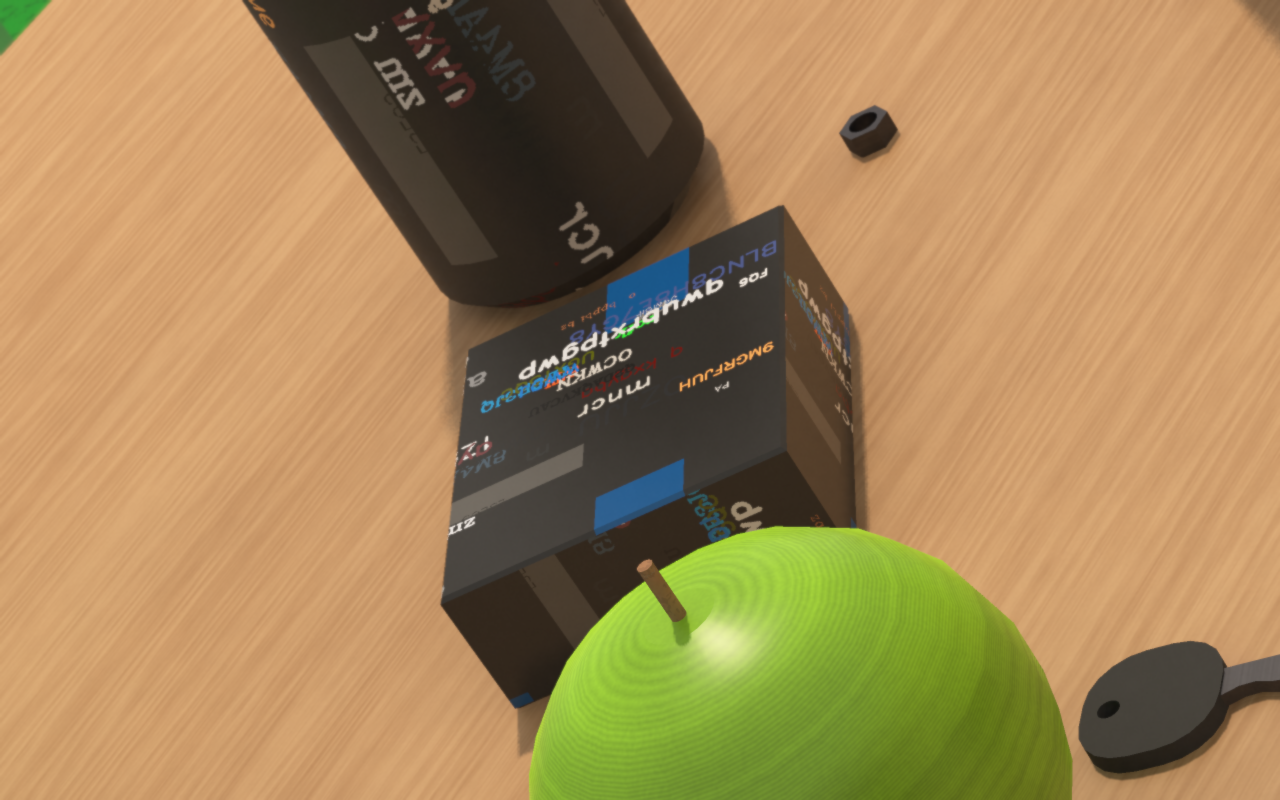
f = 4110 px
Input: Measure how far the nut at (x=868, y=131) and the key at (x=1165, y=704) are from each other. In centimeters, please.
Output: 22.0 cm
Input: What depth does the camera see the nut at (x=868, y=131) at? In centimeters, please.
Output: 83.4 cm
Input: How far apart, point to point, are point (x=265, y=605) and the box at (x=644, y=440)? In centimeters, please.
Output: 11.9 cm
